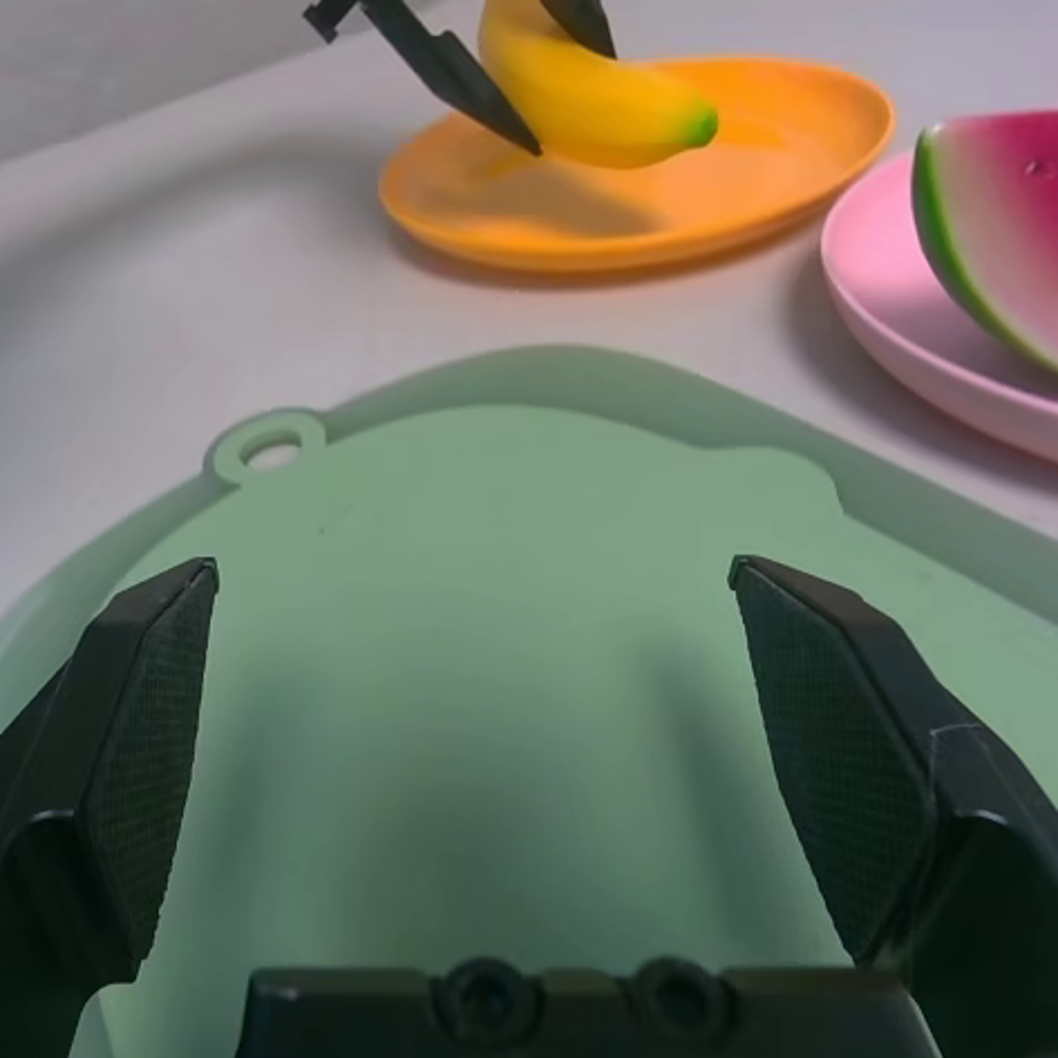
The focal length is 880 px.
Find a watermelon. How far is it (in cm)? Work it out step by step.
Pixel: (1018, 195)
Endpoints: (1021, 115), (1021, 350)
Apparent size = 350 - 115 = 235 px
Physical size ~ 5.5 cm
Distance = focal length * physical size / apparent size = 880 * 5.5 / 235 = 20.6 cm
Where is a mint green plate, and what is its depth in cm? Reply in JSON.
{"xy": [482, 725], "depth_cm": 17.8}
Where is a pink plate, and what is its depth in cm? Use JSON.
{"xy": [889, 296], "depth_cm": 24.8}
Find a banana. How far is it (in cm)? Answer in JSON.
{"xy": [596, 110], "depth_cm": 29.8}
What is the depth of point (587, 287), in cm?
30.7
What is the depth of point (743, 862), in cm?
14.5
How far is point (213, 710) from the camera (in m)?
0.20
